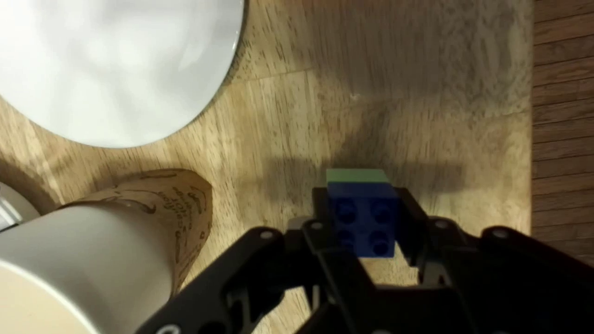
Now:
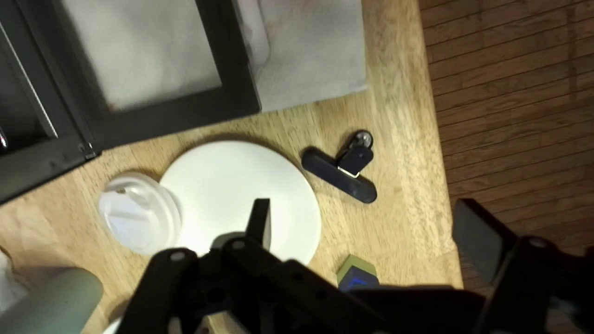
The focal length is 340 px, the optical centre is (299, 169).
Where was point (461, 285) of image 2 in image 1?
[527, 192]
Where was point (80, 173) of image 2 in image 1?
out of view
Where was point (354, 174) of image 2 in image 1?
out of view
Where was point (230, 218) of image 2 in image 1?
out of view
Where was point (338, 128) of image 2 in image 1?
out of view
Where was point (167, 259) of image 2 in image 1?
on the gripper
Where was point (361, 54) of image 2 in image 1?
out of view
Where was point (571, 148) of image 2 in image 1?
out of view
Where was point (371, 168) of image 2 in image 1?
out of view
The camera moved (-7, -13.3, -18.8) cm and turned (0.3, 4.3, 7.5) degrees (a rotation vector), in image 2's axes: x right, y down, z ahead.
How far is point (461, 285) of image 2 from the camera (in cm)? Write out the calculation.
Match in image 1: (527, 192)
Lens distortion: small
Without the rotation = (527, 192) rotated by (-0.3, -4.3, -7.5) degrees = (493, 166)
Shift in y = 166 - 285 = -119 px
Pixels from centre = 166 - 169 = -3 px
Depth = (focal length · move down - pixels from centre · move ahead) / shift = (340 · (-13.3) - (-3) · (-18.8)) / (-119) = (-4522 - 56.4) / (-119) = -4578.4 / (-119) = 38.5 cm
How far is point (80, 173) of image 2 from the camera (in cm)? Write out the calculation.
Match in image 1: out of view, so can't triangulate
Estimated depth ≈ 36.2 cm
